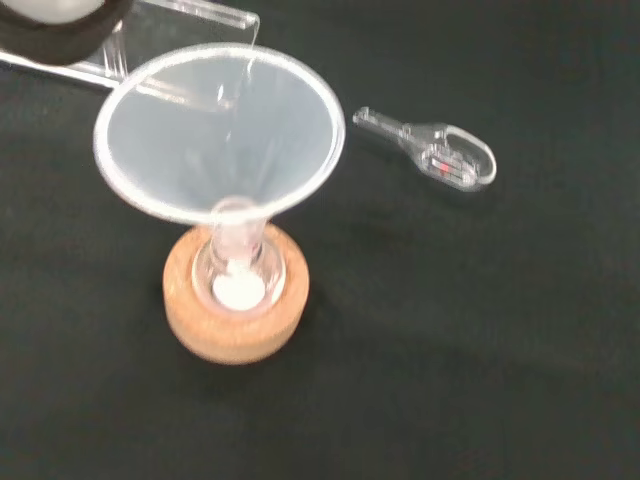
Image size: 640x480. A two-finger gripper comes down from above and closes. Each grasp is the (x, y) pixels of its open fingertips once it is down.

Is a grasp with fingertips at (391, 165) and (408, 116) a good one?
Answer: Yes

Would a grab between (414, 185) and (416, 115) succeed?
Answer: Yes

